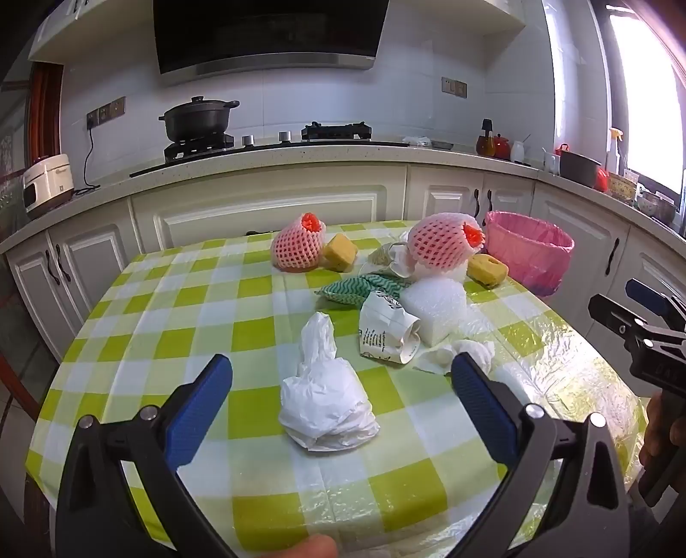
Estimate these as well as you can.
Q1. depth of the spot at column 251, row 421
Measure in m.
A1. ~0.214 m

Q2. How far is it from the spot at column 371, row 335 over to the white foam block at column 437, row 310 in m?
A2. ~0.077 m

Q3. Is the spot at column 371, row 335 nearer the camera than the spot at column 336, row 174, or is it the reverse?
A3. the spot at column 371, row 335

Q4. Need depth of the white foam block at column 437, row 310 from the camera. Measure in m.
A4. ~0.276 m

